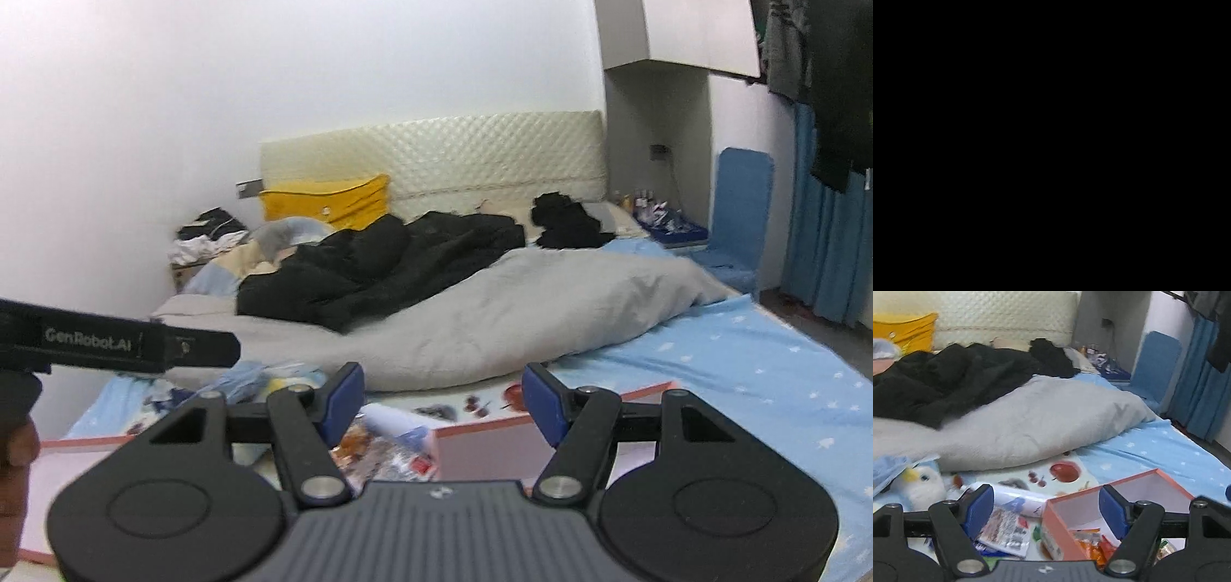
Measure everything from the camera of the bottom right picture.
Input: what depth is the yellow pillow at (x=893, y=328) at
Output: About 1.348 metres.
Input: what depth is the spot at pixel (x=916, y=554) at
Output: About 0.060 metres.
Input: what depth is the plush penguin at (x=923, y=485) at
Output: About 0.479 metres.
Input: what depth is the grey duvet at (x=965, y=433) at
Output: About 0.690 metres.
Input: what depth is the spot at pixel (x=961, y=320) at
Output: About 1.650 metres.
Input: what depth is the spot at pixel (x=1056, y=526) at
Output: About 0.461 metres.
